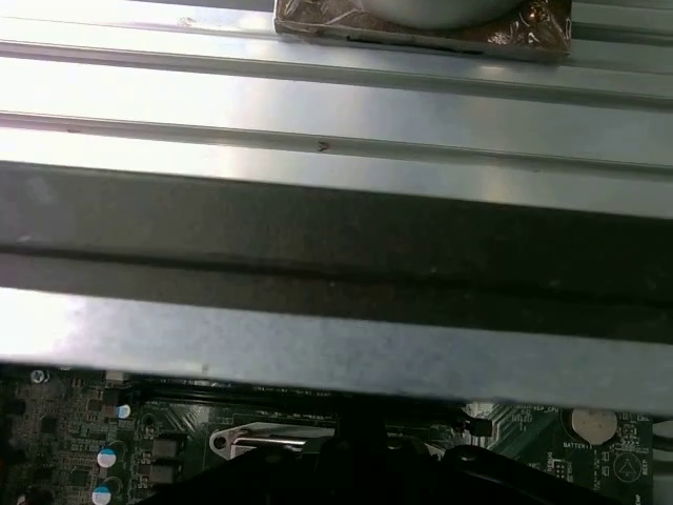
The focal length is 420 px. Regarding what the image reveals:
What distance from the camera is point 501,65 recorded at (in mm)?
228

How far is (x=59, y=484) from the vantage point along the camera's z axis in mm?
176

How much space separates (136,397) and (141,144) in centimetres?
12.8

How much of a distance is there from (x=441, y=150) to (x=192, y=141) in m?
0.133

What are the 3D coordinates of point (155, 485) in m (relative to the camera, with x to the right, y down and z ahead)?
(-0.075, 0.095, 0.173)

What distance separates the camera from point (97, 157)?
0.710 feet

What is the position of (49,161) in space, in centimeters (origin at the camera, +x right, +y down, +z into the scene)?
(-14.7, -5.0, 21.4)

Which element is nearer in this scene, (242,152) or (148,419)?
(148,419)

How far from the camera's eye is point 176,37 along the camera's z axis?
22.6 centimetres

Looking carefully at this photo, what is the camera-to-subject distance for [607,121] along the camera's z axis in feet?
0.744

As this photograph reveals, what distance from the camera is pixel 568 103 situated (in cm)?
22.8

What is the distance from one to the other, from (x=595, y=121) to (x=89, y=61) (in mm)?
278

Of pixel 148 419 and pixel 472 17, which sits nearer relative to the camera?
pixel 148 419

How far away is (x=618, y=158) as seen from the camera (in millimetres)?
224

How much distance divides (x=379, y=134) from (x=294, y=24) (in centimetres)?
7.3

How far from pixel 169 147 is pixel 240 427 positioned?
0.145 metres

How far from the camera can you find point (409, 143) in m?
0.223

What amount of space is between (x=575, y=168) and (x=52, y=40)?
0.293 meters

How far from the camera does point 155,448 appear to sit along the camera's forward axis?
173mm

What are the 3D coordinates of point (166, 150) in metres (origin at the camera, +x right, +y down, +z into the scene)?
(-0.088, -0.056, 0.219)
